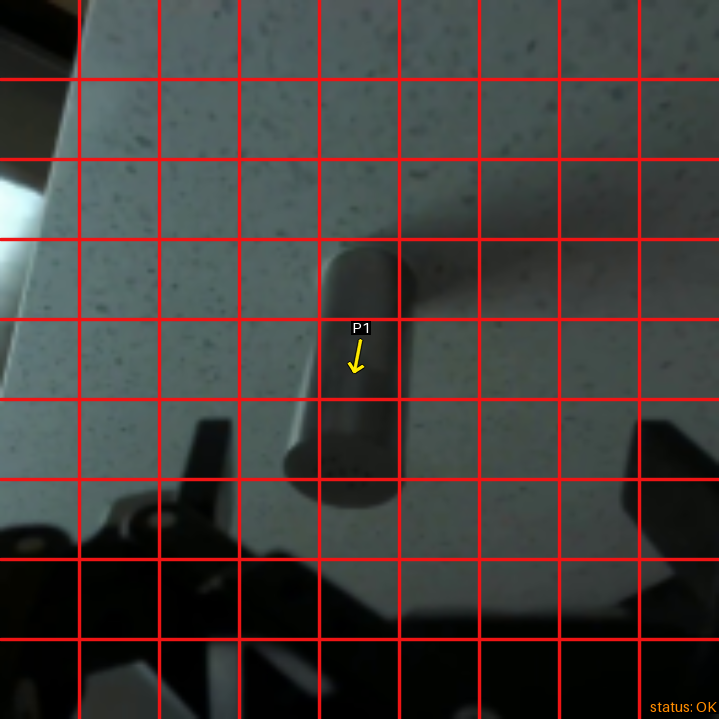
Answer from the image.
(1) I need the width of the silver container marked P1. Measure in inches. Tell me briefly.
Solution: The silver container marked P1: about 1.1 in.
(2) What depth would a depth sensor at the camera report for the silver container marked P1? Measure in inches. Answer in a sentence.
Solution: The camera is 7.8 in from the silver container marked P1.
